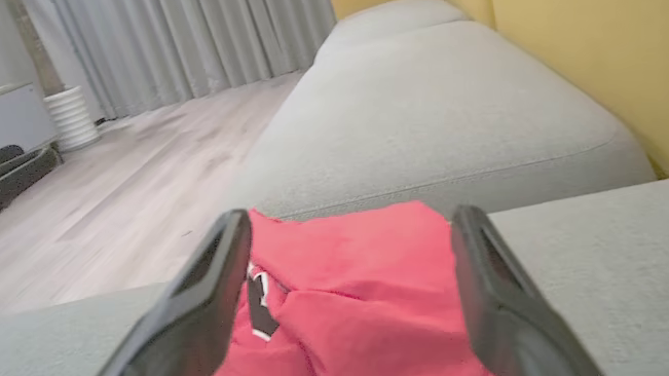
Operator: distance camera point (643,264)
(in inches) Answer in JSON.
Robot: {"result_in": 11.3}
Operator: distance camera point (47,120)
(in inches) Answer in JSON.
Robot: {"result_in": 111.6}
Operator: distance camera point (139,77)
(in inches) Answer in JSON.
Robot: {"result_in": 148.0}
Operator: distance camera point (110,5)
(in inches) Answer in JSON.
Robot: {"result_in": 140.6}
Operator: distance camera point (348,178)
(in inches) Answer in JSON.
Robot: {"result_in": 24.4}
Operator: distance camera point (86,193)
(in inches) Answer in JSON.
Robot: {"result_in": 87.3}
